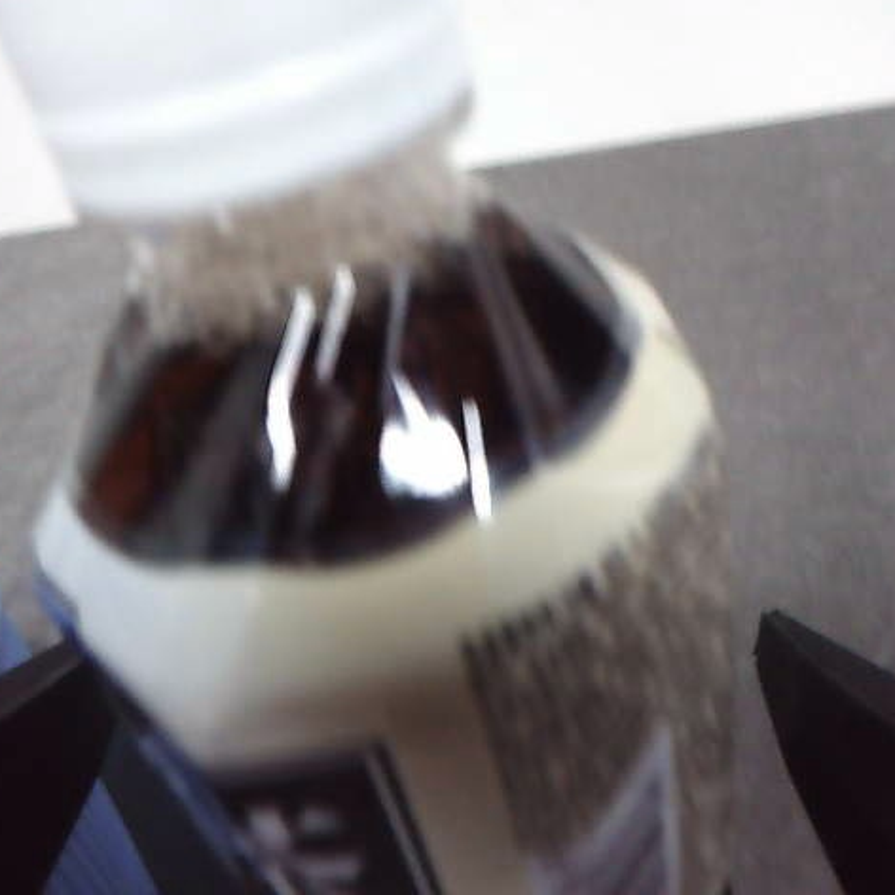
In image terms, which way, right or left, should the gripper shift to go from the bottle near column 378, row 535 over to the white cap near column 184, row 97?
Left
Suppose the image is rotated 180 degrees. Which of the white cap near column 184, row 97 or the bottle near column 378, row 535 would end up nearer the bottom edge?
The white cap
Which direction, right or left from the camera's perspective, does the white cap near column 184, row 97 travel if someone pushes it directly away from the bottle near column 378, row 535?
Left
